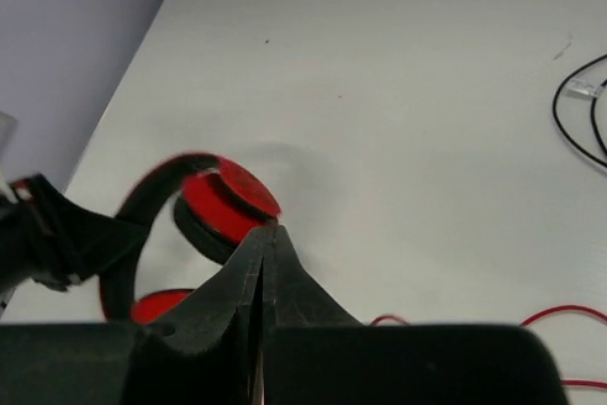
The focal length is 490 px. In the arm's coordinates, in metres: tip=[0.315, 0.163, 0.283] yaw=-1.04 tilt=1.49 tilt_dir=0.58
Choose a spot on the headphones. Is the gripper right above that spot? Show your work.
Headphones: pixel (215, 212)
Where the gripper would land: (491, 378)
Gap right in the picture ≈ -0.142 m
Gap up in the picture ≈ 0.112 m
Picture right, in the arm's axes = (cos(yaw), sin(yaw)) = (cos(-1.04), sin(-1.04)) = (0.506, -0.862)
Picture up, in the arm's axes = (-sin(yaw), cos(yaw)) = (0.862, 0.506)
Move = gap right × picture right + gap up × picture up = -0.142 × (0.506, -0.862) + 0.112 × (0.862, 0.506) = (0.025, 0.179) m
Target = tip + move = (0.315, 0.163) + (0.025, 0.179) = (0.340, 0.342) m
Distance to move = √(0.025² + 0.179²) = 0.181 m
Lined up (within 0.02 m)? 0.181 ≥ 0.02, so no
